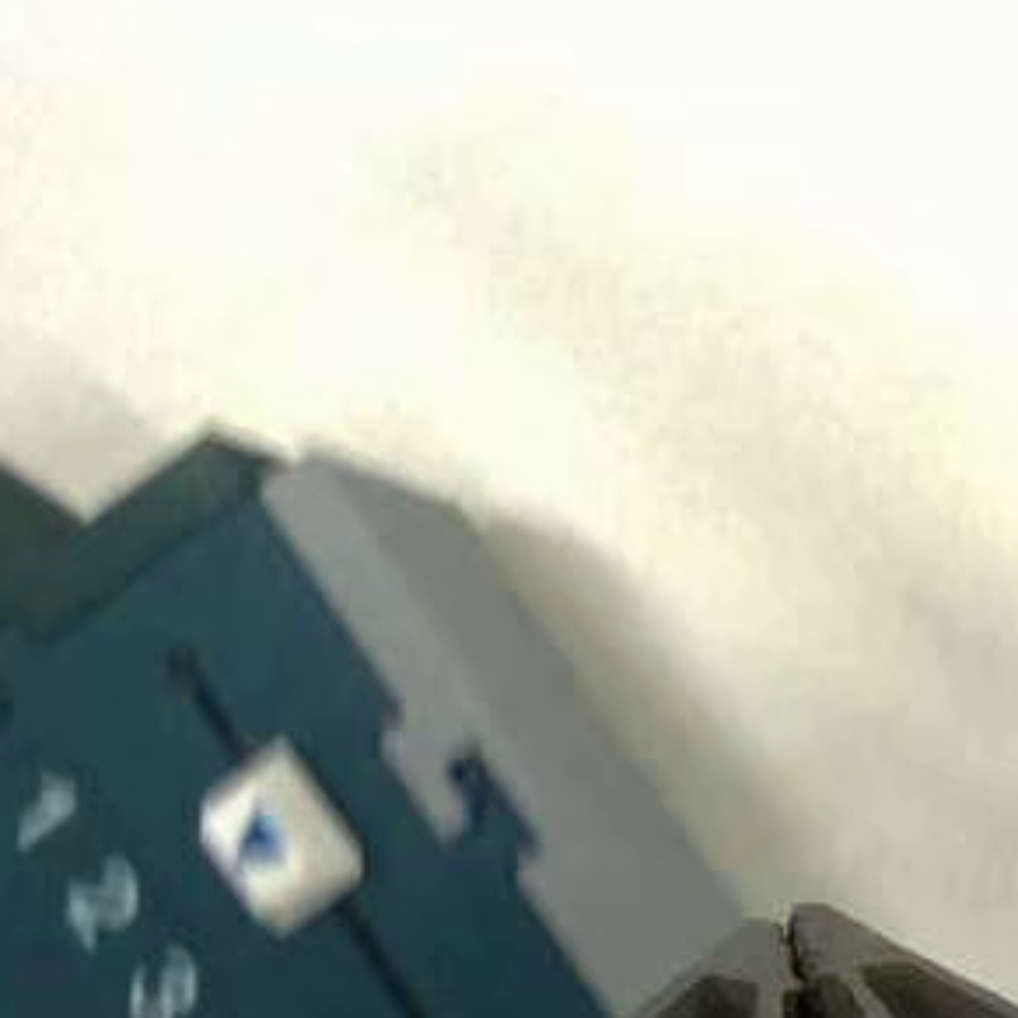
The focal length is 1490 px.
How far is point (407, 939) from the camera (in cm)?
20.3
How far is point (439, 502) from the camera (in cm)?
27.2
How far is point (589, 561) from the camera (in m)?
0.290
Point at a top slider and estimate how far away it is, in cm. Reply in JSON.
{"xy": [285, 837], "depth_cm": 19.7}
